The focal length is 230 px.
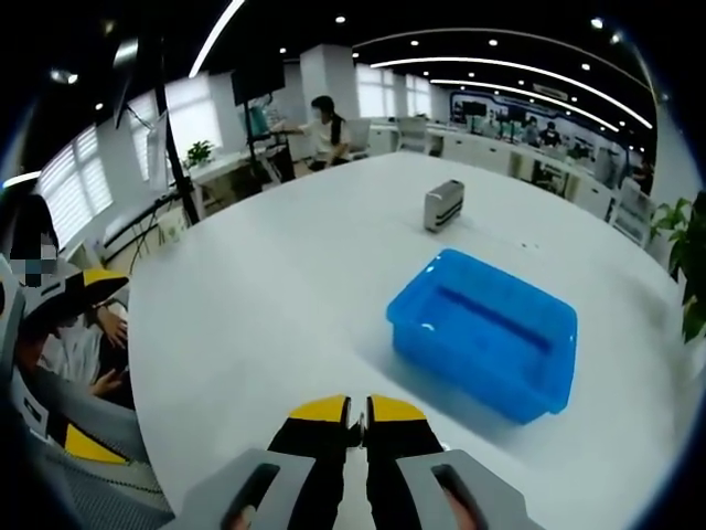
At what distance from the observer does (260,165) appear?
187.9 cm

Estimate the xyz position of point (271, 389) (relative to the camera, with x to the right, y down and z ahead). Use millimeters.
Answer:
(-76, 96, 188)

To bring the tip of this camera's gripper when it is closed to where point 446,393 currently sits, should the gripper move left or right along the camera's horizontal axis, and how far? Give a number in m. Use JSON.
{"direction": "right", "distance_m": 0.073}

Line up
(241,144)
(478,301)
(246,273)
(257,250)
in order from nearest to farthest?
(478,301)
(246,273)
(257,250)
(241,144)

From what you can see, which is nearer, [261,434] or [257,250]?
[261,434]

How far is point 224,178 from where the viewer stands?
83.71 inches

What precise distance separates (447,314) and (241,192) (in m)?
2.671

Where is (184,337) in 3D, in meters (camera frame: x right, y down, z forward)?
(-0.218, 0.068, 0.234)

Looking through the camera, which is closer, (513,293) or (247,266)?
(513,293)

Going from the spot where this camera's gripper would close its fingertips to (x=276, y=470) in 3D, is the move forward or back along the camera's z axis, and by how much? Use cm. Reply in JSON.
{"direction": "back", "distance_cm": 7.8}

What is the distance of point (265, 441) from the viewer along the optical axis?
0.492ft

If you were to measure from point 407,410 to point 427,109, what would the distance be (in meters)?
7.301

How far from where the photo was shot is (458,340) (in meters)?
0.212

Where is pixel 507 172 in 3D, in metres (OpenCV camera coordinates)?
(1.607, -1.172, 1.871)

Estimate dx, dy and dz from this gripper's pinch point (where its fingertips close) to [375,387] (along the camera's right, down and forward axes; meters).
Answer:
(0.013, 0.027, 0.061)

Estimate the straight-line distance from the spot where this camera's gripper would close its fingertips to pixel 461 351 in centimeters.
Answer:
7.5

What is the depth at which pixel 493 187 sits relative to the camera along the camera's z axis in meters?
0.576

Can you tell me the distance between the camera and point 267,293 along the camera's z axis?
288 mm

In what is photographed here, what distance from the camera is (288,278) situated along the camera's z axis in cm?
30.6

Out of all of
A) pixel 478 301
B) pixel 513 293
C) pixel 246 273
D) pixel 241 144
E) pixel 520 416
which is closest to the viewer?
pixel 520 416

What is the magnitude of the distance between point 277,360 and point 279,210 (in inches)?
15.30

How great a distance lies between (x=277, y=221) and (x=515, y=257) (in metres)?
0.451

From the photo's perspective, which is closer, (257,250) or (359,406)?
(359,406)

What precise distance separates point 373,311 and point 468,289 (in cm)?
11.0

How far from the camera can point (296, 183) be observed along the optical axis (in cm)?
65.8

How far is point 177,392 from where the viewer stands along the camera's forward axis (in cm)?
17.6

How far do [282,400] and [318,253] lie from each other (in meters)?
0.224
